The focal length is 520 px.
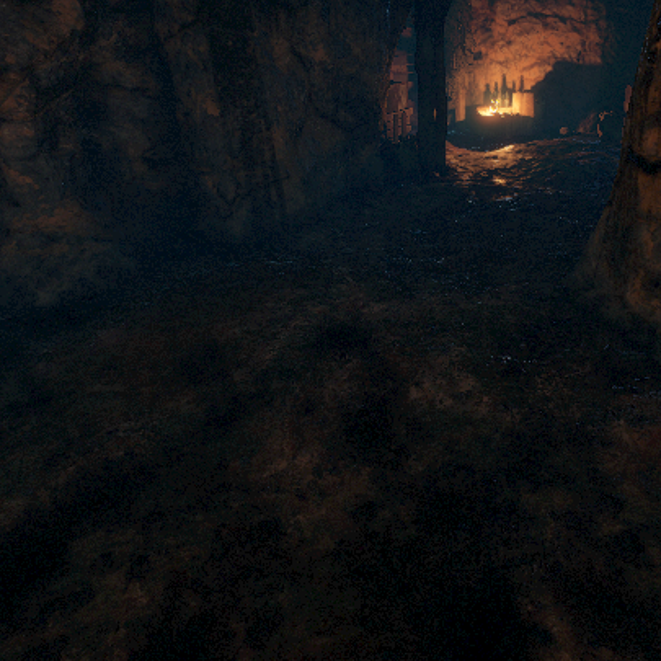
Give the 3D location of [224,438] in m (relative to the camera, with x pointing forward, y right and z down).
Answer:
(4.24, -0.80, 0.79)

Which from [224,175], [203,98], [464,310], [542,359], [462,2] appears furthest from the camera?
[462,2]

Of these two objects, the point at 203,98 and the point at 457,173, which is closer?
the point at 203,98

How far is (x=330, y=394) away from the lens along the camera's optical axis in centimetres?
452

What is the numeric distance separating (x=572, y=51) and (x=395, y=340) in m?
11.0

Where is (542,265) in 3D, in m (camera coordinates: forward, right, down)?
(6.19, 2.61, -0.81)

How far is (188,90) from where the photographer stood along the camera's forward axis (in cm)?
691

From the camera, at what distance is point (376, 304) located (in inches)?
223

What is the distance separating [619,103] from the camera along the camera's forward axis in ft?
38.0

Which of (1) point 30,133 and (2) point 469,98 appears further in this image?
(2) point 469,98

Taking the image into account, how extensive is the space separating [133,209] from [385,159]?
5.34 m

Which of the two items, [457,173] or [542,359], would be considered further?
[457,173]

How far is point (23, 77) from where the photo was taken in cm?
596

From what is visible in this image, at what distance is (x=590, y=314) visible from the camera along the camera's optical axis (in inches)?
201

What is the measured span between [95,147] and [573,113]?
11017mm

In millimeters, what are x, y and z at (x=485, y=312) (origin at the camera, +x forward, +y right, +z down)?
(5304, 1603, -201)

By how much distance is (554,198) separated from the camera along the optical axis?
8.05 m

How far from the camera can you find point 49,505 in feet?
12.6

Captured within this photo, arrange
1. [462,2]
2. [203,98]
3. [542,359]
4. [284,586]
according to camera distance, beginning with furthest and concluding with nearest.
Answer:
[462,2], [203,98], [542,359], [284,586]

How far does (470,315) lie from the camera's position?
17.4 feet

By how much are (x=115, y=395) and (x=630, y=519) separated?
4.02 meters

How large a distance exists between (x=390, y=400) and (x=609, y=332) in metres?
2.25

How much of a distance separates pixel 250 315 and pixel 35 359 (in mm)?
2111
